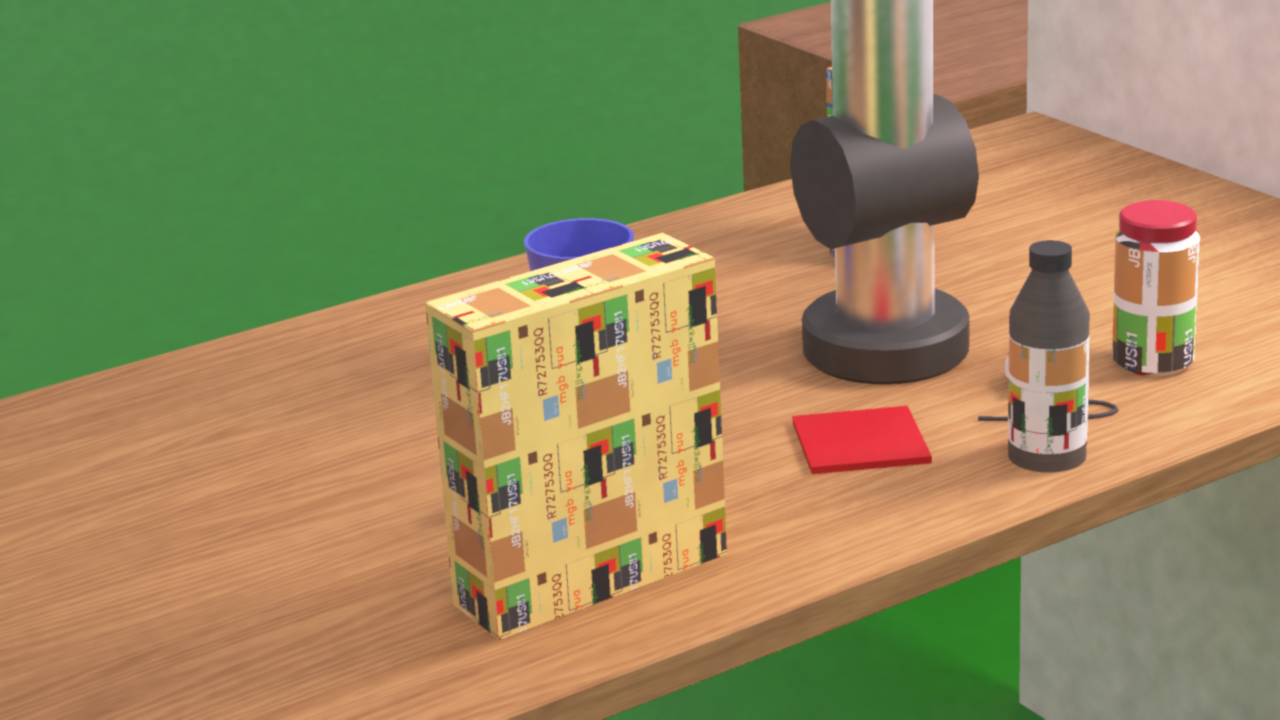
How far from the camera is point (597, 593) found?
5.437 ft

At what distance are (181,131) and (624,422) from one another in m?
3.42

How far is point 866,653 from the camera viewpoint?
9.688 feet

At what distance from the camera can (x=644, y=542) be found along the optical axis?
166.7 centimetres

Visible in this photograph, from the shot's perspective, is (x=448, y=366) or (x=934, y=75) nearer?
(x=448, y=366)

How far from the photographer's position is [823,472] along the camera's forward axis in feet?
5.97

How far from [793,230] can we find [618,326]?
69.6cm

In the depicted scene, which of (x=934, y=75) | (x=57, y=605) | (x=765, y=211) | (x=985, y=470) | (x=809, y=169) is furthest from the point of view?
(x=934, y=75)

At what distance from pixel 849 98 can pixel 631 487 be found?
1.354ft

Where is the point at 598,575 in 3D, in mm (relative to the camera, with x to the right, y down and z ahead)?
(-27, 143, 1653)

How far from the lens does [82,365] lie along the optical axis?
385.6 centimetres

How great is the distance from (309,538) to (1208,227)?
90.3cm

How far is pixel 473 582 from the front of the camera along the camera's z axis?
1.63 meters

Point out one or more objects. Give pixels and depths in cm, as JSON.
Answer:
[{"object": "jar", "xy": [1155, 288], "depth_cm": 190.6}, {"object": "tile", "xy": [861, 440], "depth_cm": 185.2}]

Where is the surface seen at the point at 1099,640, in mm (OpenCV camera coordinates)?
(493, 301, 2681)

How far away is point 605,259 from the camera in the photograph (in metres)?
1.63

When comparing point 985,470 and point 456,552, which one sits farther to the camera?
point 985,470

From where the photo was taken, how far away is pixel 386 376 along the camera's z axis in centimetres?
201.7
